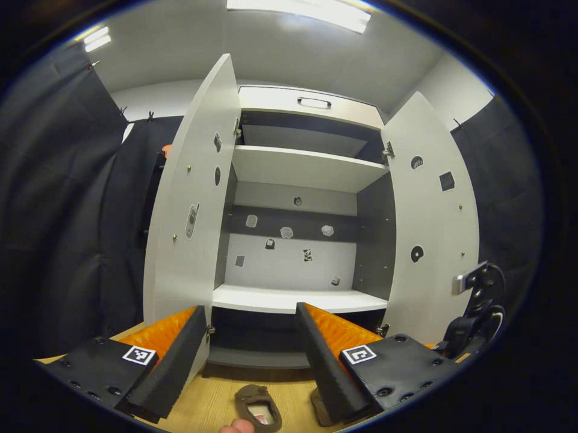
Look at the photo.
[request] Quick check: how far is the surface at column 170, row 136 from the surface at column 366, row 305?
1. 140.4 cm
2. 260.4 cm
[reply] 1
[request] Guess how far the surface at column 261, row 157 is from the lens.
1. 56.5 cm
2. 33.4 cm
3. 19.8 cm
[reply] 1
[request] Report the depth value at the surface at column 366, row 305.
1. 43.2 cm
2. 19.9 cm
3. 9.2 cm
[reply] 1
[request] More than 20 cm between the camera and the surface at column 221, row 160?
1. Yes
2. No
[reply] 1
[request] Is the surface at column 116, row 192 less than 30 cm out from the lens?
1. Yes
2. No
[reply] 2
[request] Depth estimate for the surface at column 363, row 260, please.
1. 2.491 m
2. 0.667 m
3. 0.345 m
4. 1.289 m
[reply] 2
